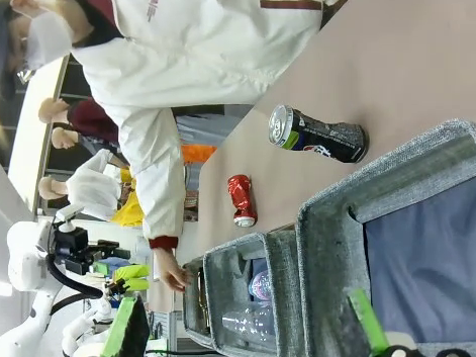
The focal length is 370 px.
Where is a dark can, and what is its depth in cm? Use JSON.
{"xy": [342, 142], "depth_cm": 47.1}
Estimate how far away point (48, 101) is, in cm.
203.0
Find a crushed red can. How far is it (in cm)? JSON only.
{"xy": [239, 185], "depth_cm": 85.6}
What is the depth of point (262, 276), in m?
0.65
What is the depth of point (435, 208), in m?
0.36
